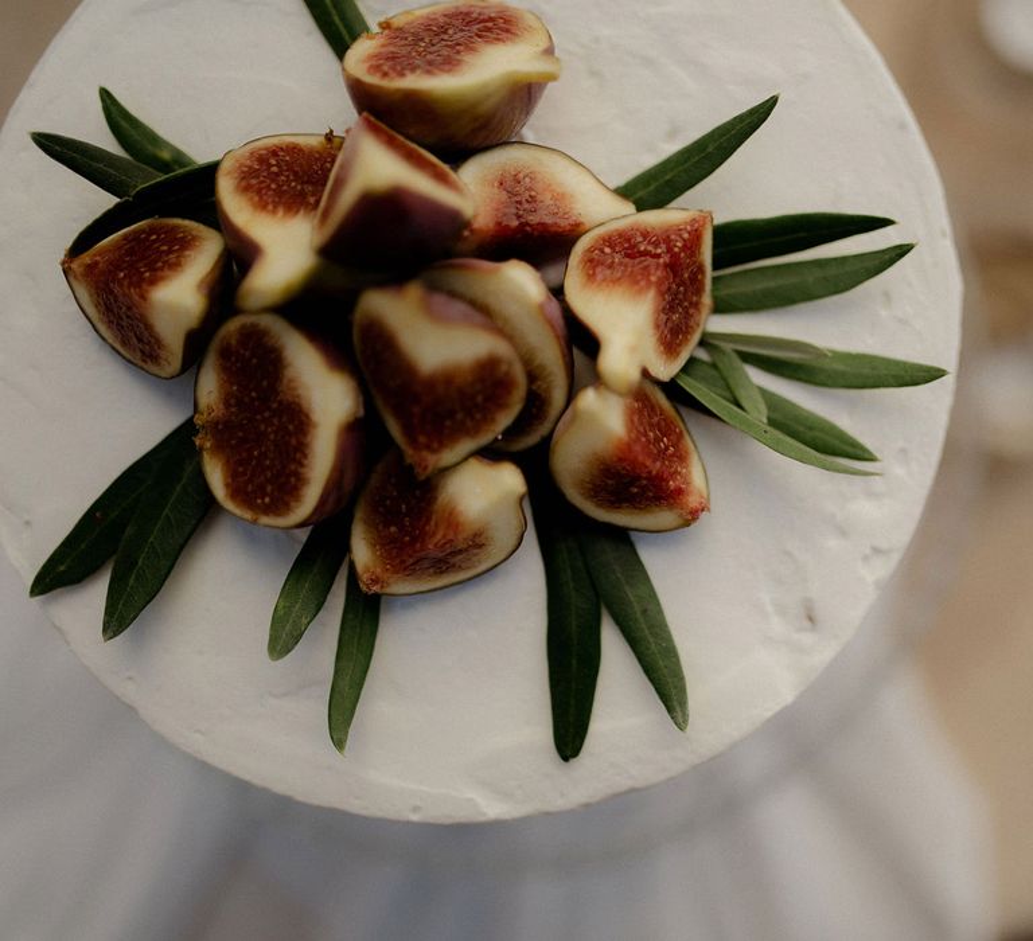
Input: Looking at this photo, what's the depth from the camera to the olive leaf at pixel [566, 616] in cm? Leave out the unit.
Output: 30.1
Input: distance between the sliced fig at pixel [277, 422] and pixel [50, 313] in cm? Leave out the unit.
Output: 6.0
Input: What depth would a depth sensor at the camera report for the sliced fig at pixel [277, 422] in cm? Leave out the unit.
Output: 29.0
